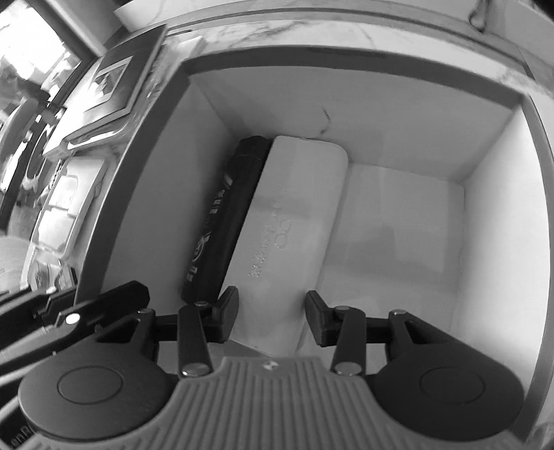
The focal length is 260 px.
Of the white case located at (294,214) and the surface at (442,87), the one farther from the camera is the white case located at (294,214).
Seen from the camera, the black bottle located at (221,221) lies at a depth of 7.0 inches.
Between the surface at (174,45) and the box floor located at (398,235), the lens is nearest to the box floor located at (398,235).
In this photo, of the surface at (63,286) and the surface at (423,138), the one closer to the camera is the surface at (423,138).
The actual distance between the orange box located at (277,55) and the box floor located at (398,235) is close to 5.7 inches.
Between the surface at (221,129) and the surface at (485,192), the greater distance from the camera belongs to the surface at (221,129).
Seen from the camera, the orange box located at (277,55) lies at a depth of 4.8 inches.
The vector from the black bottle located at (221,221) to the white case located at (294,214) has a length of 2.0 inches.
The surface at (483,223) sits 5.1 inches from the camera.
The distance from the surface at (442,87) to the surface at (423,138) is 1.9 inches.
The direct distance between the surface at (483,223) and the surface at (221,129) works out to 8.1 inches.
